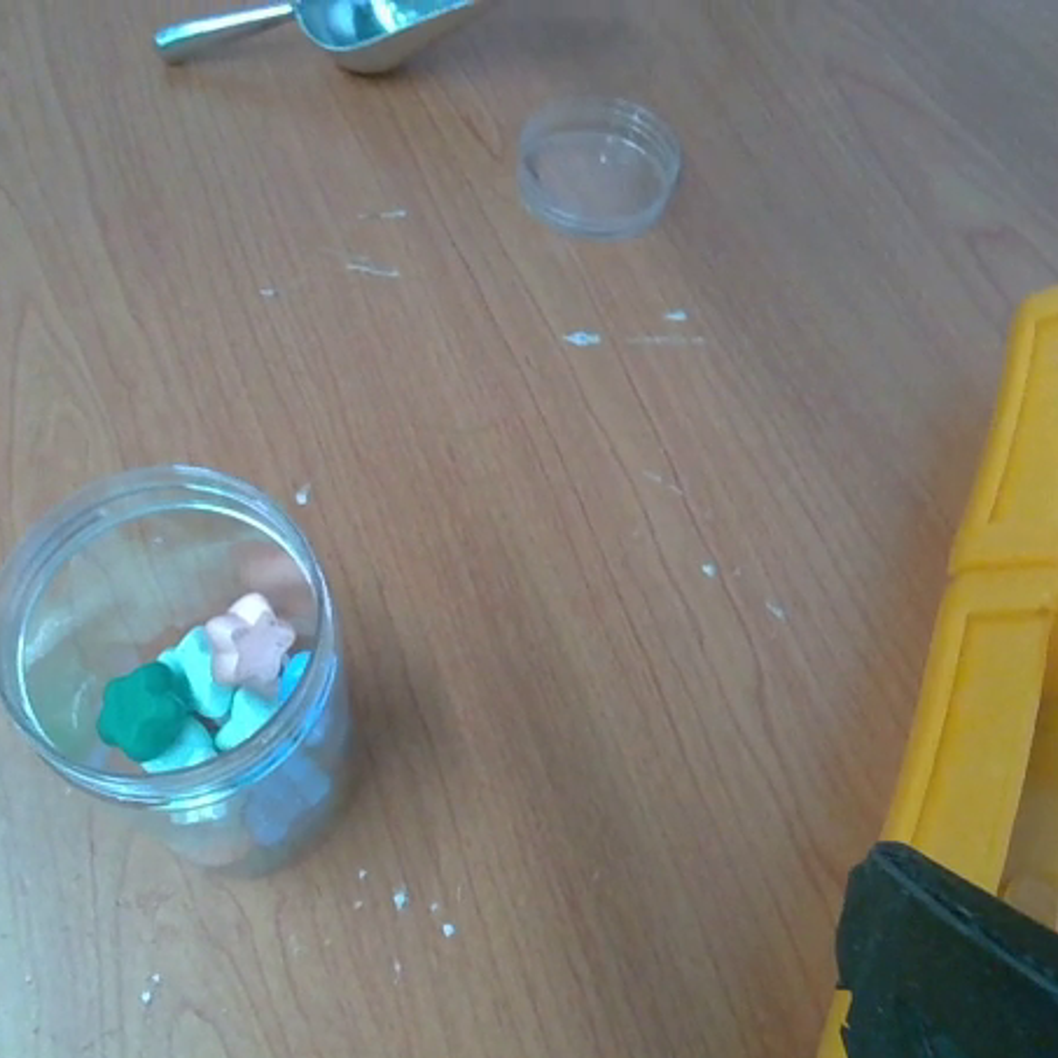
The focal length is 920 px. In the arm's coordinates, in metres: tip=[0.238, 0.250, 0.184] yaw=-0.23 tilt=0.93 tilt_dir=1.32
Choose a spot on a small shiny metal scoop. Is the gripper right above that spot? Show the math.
Small shiny metal scoop: at (370, 36)
Where the gripper would land: (395, 977)
Offset right in the image ≈ -0.017 m
Offset up in the image ≈ 0.366 m
Image right, in the arm's axes = (cos(yaw), sin(yaw)) = (cos(-0.23), sin(-0.23)) = (0.974, -0.228)
Image up, in the arm's axes = (-sin(yaw), cos(yaw)) = (0.228, 0.974)
Move = offset right · image right + offset up · image up = -0.017 · (0.974, -0.228) + 0.366 · (0.228, 0.974) = (0.067, 0.360) m
New position = tip + move = (0.238, 0.250) + (0.067, 0.360) = (0.305, 0.610) m
Distance to move = √(0.067² + 0.360²) = 0.366 m
Lined up (within 0.02 m)? 0.366 ≥ 0.02, so no
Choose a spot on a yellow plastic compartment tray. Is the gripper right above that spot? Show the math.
Yellow plastic compartment tray: at (1056, 582)
Where the gripper would land: (395, 977)
Offset right in the image ≈ 0.177 m
Offset up in the image ≈ 0.096 m
Image right, in the arm's axes = (cos(yaw), sin(yaw)) = (cos(-0.23), sin(-0.23)) = (0.974, -0.228)
Image up, in the arm's axes = (-sin(yaw), cos(yaw)) = (0.228, 0.974)
Move = offset right · image right + offset up · image up = 0.177 · (0.974, -0.228) + 0.096 · (0.228, 0.974) = (0.194, 0.053) m
New position = tip + move = (0.238, 0.250) + (0.194, 0.053) = (0.432, 0.303) m
Distance to move = √(0.194² + 0.053²) = 0.201 m
Lined up (within 0.02 m)? 0.201 ≥ 0.02, so no
